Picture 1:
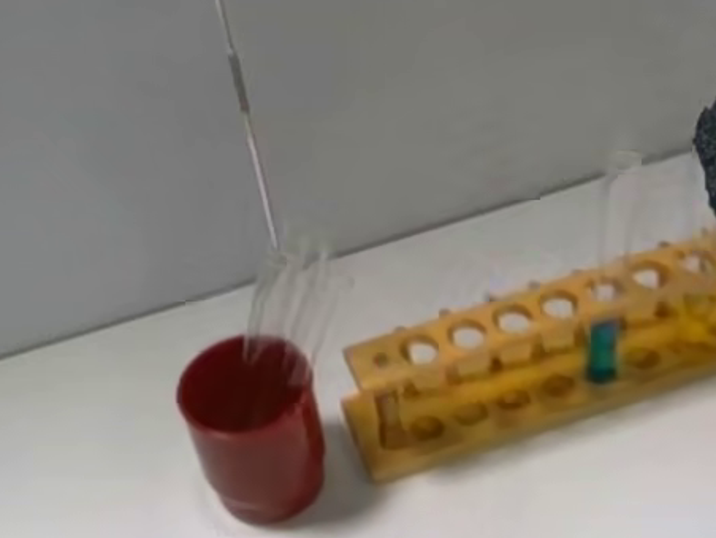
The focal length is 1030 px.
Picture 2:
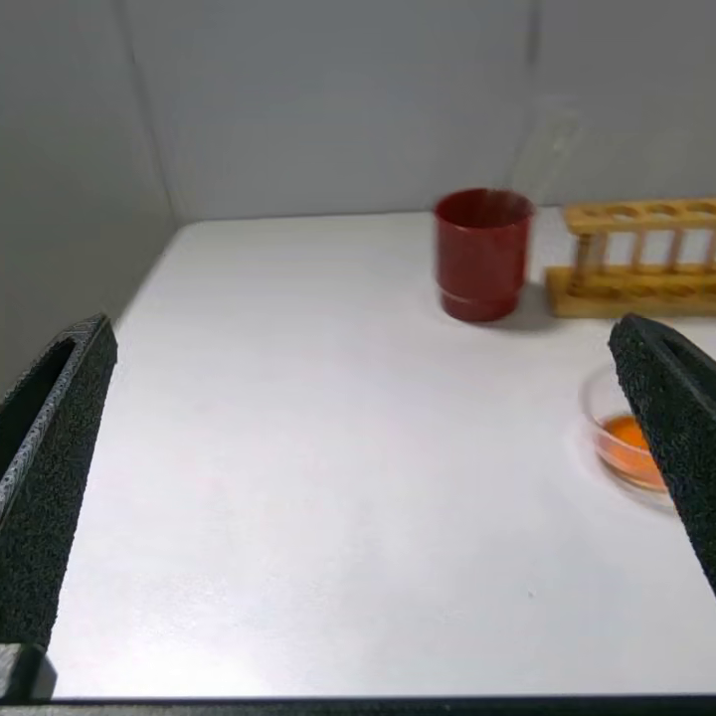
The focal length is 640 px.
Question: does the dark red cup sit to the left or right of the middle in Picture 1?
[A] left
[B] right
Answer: A

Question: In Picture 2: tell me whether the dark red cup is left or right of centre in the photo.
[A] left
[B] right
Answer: B

